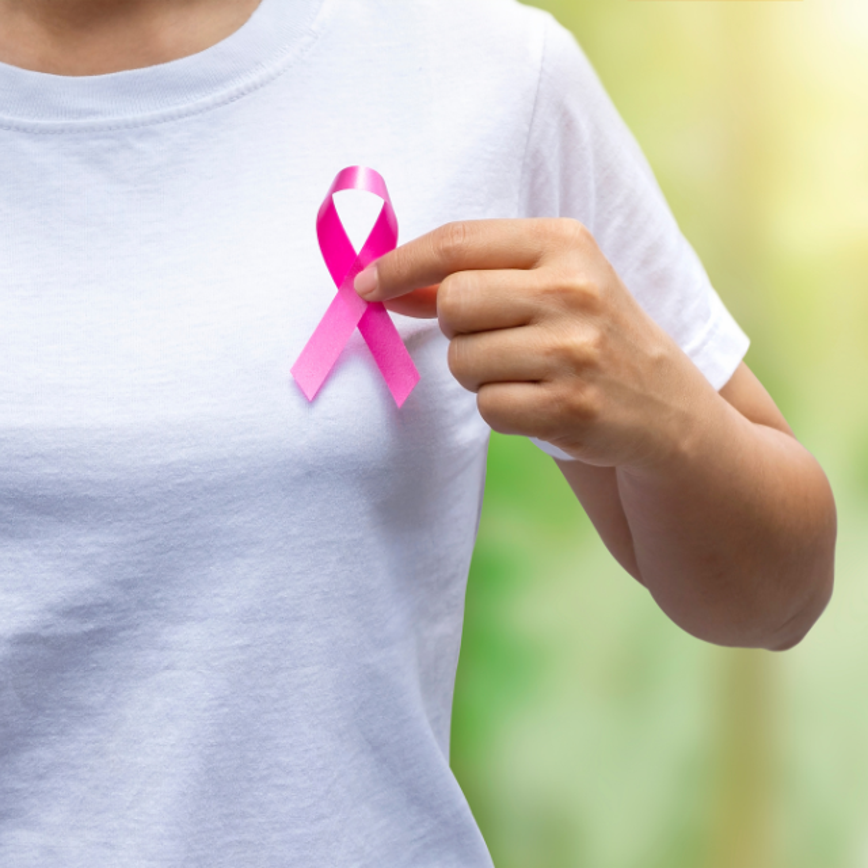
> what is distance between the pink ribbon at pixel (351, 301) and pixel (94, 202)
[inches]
4.2
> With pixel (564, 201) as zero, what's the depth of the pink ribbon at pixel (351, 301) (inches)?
-3.3
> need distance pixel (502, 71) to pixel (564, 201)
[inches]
2.6
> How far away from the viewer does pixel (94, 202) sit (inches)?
21.3
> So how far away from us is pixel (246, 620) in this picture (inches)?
20.7
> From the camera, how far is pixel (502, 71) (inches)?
22.8
